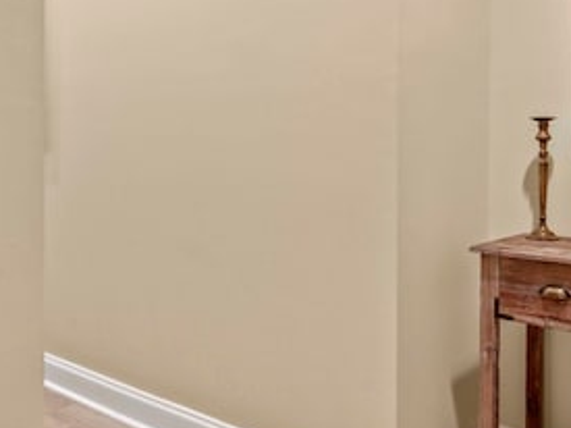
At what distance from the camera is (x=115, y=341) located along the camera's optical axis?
2681 millimetres

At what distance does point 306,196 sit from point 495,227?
2.15 feet

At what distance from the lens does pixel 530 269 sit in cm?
163

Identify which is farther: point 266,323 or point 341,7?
point 266,323

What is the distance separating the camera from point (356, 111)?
70.2 inches

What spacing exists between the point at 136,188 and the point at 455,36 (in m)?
1.34

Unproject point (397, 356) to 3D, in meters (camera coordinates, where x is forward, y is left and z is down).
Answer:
(1.78, -0.31, 0.38)

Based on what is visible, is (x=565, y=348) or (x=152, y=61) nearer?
(x=565, y=348)

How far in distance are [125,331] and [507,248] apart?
5.11 ft

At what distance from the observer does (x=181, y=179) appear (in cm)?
234

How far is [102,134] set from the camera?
2.66m

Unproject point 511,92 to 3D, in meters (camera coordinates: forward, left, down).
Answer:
(1.97, -0.74, -0.40)

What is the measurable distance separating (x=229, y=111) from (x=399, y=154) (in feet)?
2.25

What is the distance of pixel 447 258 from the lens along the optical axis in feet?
6.31

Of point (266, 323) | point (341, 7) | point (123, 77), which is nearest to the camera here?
point (341, 7)

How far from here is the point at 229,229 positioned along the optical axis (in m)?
2.18

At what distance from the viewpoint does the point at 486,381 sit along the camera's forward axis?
68.1 inches

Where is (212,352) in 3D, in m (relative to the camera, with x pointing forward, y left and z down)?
(2.29, 0.23, 0.45)

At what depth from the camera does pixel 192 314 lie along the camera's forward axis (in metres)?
2.34

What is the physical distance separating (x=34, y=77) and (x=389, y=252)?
3.50 ft

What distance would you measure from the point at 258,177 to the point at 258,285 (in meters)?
0.34

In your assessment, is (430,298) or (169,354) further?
(169,354)

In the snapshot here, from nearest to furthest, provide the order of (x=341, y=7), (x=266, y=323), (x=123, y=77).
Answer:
(x=341, y=7) → (x=266, y=323) → (x=123, y=77)
